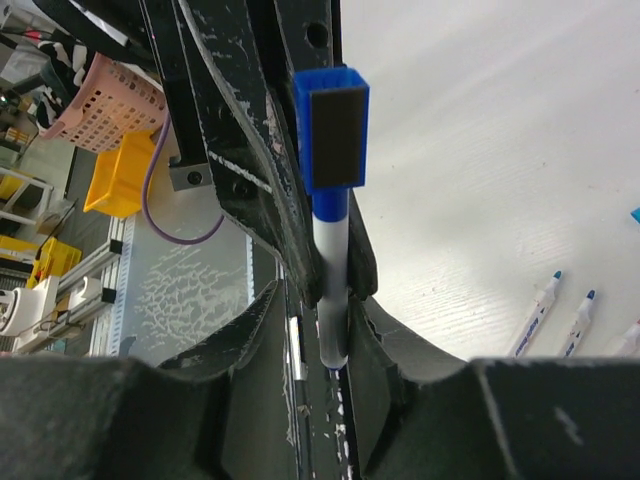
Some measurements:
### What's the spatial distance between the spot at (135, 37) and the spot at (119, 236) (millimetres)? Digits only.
723

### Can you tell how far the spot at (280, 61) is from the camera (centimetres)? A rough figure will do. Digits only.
13

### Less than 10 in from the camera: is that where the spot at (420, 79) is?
No.

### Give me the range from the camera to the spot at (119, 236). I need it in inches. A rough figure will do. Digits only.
33

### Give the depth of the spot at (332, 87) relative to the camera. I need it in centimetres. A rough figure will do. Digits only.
7

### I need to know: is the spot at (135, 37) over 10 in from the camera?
No.

